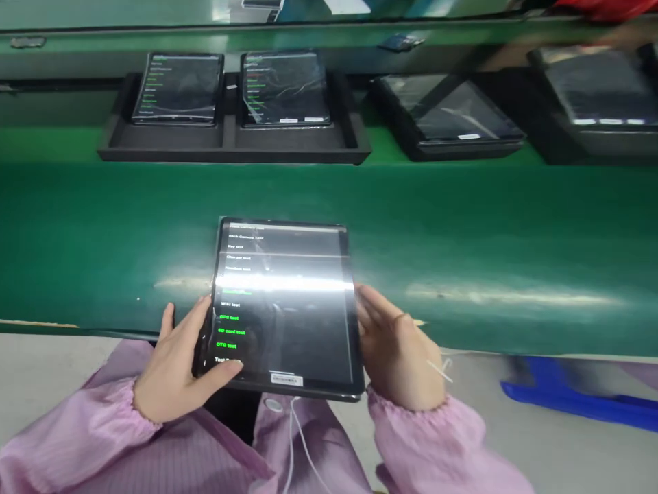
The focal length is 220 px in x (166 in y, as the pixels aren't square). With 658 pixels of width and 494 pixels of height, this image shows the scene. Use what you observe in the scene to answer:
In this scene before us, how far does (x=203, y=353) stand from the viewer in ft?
0.660

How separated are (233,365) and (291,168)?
35.4 centimetres

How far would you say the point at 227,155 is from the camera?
323 mm

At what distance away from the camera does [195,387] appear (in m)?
0.160

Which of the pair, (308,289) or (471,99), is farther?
(471,99)

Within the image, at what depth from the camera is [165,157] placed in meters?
0.274

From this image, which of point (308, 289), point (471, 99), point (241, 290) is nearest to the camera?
point (241, 290)

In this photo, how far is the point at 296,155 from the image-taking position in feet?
1.230

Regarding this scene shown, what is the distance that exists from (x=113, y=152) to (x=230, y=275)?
0.323 metres

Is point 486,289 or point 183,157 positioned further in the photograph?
point 486,289

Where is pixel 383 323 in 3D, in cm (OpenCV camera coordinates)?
(5.0, 10.7, 29.8)

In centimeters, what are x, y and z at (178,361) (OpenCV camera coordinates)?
(-12.0, 14.1, 16.3)

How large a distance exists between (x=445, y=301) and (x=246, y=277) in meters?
0.252

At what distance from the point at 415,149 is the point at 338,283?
342 millimetres

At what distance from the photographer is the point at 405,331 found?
0.259 meters

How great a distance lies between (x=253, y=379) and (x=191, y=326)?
0.094 meters

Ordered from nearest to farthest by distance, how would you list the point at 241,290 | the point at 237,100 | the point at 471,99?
the point at 241,290 < the point at 237,100 < the point at 471,99

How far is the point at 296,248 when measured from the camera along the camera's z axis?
29.0cm

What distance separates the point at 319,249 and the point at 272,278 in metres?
0.076

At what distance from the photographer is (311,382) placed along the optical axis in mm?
242

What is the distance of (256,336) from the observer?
0.755 feet

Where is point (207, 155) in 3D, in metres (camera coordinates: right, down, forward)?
(-0.167, -0.196, 0.305)

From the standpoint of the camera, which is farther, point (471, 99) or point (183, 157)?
point (471, 99)
